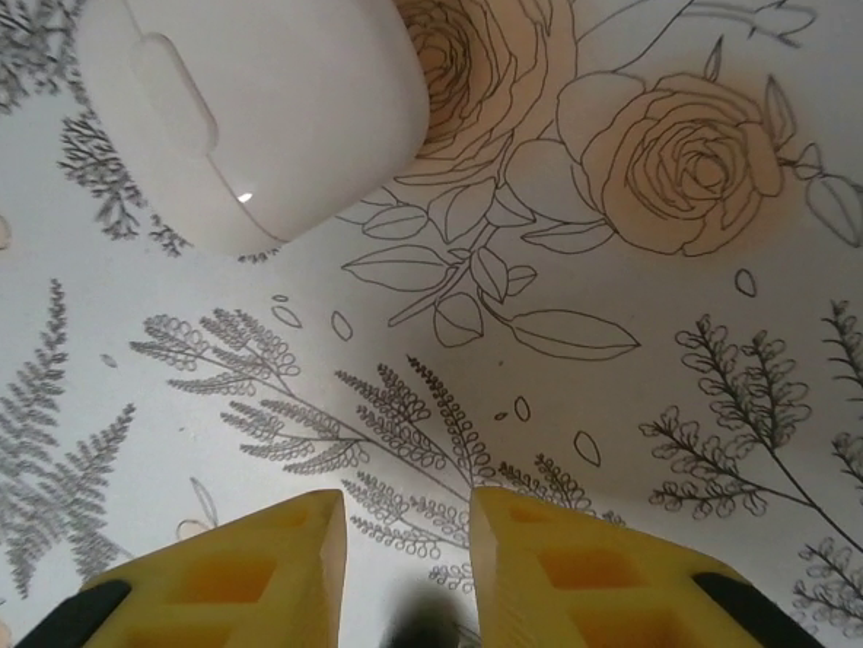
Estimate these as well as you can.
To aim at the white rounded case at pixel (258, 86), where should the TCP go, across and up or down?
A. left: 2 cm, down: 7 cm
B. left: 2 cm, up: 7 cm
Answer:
B
